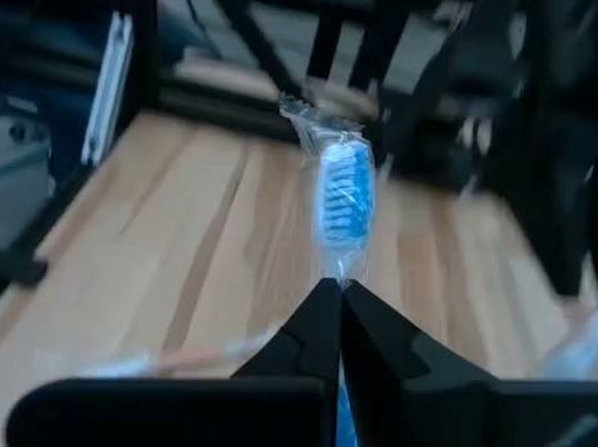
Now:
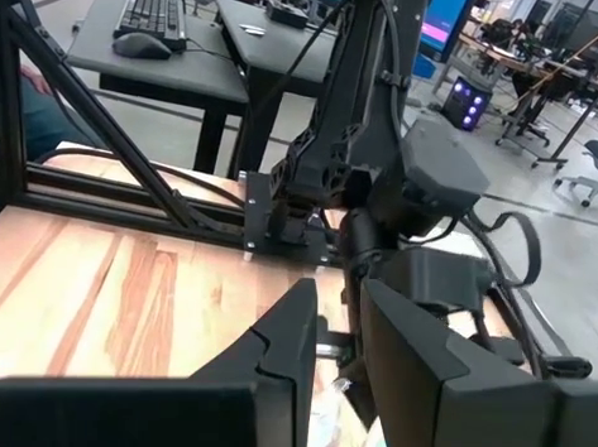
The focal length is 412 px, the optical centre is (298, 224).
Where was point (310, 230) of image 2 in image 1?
[455, 151]
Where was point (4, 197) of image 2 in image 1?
[140, 98]
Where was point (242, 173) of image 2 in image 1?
[374, 85]
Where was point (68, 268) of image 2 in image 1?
[202, 174]
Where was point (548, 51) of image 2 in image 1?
out of view
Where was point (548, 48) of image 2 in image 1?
out of view
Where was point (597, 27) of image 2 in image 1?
out of view
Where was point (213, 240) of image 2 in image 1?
hidden
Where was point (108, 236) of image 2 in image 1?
[238, 145]
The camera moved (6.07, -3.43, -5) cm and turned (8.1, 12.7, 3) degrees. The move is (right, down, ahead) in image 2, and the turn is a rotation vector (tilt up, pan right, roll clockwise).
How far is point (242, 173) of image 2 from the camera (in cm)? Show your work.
In image 1: (374, 85)
Lens distortion: small
Without the rotation = (374, 85) rotated by (-8.1, -12.7, -3) degrees = (275, 148)
Parallax in x = 275 − 242 = 33 px
Pixels from centre = 275 − 298 = -23 px
Depth = (focal length × move right − pixels from centre × move ahead) / parallax = (412 × 6.07 − (-23) × (-5)) / 33 = (2500.84 − 115) / 33 = 2385.84 / 33 = 72.3 cm
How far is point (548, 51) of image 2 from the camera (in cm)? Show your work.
In image 1: out of view, so can't triangulate
Estimated depth ≈ 436.2 cm
